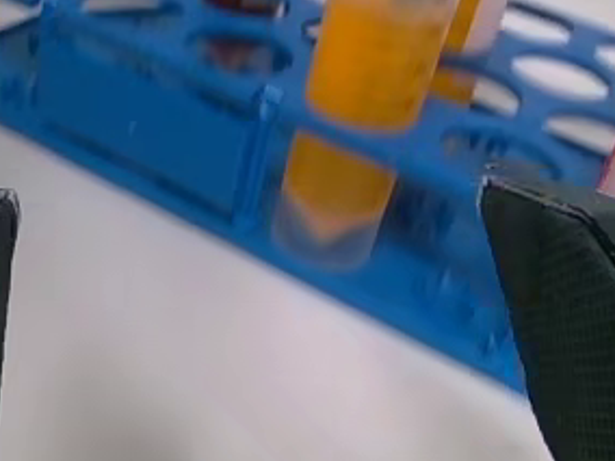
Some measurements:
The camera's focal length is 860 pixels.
Question: checking depth order, the point at <217, 260> or the point at <440, 455> nearer the camera? Tell me briefly.
Answer: It looks like the point at <440, 455> is nearer.

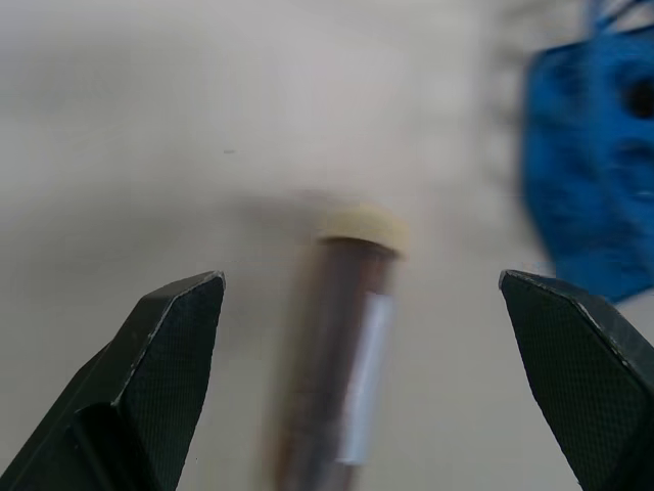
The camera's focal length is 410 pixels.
Question: checking depth order, the point at <125, 345> or the point at <189, 283> nearer the camera? Tell me briefly.
Answer: It looks like the point at <125, 345> is nearer.

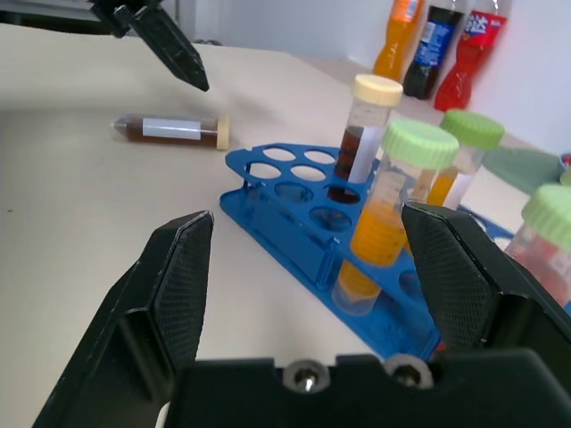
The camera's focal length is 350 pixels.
Question: checking depth order, the point at <148, 341> or the point at <21, 315> nearer the camera? Tell me briefly.
Answer: It looks like the point at <148, 341> is nearer.

